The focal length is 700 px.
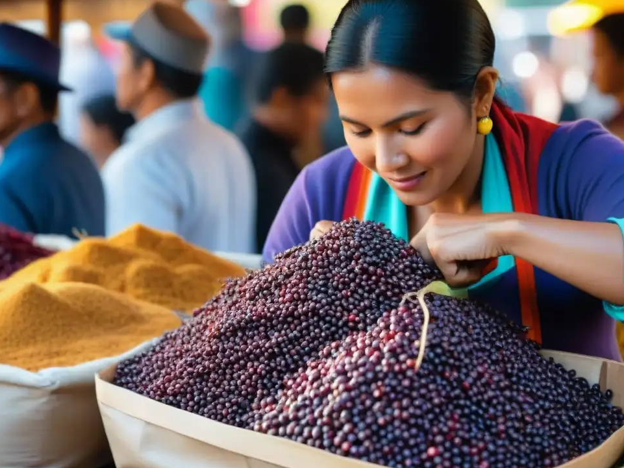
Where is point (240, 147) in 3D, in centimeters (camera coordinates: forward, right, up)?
(274, -28, 34)

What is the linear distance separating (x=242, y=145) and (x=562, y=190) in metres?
1.95

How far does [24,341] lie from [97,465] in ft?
0.68

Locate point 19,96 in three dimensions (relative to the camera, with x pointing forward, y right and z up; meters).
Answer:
(2.57, -1.07, 0.51)

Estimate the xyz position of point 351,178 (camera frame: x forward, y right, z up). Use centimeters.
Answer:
(112, 6, 9)

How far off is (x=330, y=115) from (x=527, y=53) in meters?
0.77

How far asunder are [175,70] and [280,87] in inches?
16.0

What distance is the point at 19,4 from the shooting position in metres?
3.08

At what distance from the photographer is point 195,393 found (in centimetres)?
78

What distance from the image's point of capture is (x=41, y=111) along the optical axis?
265 centimetres

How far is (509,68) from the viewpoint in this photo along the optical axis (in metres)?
2.60

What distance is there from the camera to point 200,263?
1.54 meters

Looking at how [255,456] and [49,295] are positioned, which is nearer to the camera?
[255,456]

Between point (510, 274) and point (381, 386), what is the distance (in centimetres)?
36

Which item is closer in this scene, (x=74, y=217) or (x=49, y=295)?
(x=49, y=295)

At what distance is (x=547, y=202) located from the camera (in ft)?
3.22

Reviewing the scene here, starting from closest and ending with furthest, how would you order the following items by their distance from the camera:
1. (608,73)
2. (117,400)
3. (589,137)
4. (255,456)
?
(255,456) → (117,400) → (589,137) → (608,73)

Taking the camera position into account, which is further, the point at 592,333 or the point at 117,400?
the point at 592,333

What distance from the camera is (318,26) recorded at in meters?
2.70

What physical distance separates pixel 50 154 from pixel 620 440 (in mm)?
2302

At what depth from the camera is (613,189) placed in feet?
2.96

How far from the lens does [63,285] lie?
115 cm

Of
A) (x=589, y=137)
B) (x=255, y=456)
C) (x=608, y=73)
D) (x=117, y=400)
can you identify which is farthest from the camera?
(x=608, y=73)
